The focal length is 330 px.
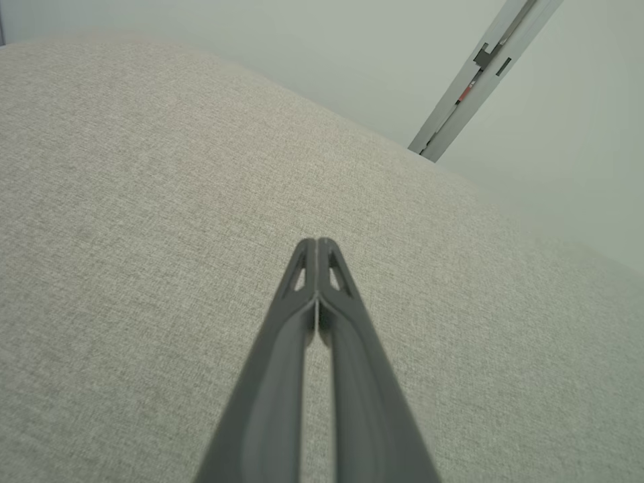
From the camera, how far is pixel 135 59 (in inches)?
12.28

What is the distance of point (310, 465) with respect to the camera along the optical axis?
0.490 ft

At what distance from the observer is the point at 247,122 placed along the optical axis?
0.30 m

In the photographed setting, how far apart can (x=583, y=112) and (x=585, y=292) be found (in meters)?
0.49

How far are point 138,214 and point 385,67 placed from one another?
60.1 cm

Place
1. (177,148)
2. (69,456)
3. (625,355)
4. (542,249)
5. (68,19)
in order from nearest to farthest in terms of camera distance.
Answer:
(69,456), (177,148), (625,355), (542,249), (68,19)

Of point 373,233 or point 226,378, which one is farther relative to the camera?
point 373,233

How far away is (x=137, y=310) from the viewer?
156 millimetres

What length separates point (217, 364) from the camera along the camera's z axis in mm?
158

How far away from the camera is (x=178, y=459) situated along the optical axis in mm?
132

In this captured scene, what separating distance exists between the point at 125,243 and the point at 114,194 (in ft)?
0.12

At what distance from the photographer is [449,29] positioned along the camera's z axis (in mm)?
582

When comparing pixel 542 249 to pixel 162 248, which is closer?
pixel 162 248

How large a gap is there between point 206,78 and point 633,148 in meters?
0.84

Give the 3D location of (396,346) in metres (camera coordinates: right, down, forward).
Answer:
(0.046, 0.064, 0.204)

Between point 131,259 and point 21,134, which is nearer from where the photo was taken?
point 131,259

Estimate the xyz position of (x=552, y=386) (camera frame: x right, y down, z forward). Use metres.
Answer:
(0.162, 0.102, 0.235)

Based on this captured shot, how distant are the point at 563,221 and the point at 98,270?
953 mm

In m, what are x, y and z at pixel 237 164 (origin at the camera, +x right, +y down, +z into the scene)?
(-0.066, -0.061, 0.253)

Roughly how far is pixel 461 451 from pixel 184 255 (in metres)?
0.19

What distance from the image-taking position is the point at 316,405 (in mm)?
165

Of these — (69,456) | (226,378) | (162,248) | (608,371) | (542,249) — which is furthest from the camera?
(542,249)

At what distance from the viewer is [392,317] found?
21.7 centimetres
